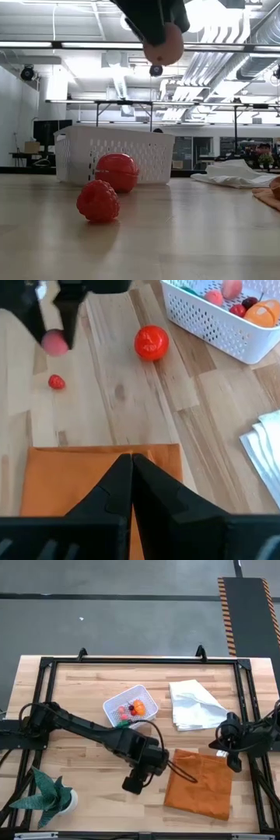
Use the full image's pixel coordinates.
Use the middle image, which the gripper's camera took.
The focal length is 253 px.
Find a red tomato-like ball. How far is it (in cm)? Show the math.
Pixel: (151, 343)
Edge pixels: (151, 325), (151, 361)
Apparent size = 361 - 325 = 36 px
Physical size ~ 5.4 cm
Distance from the camera = focal length * physical size / apparent size = 253 * 5.4 / 36 = 38.0 cm
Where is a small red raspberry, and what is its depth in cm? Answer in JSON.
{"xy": [57, 382], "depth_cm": 42.4}
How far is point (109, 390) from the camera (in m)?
0.413
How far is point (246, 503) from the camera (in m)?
0.304
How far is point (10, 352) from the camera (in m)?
0.502
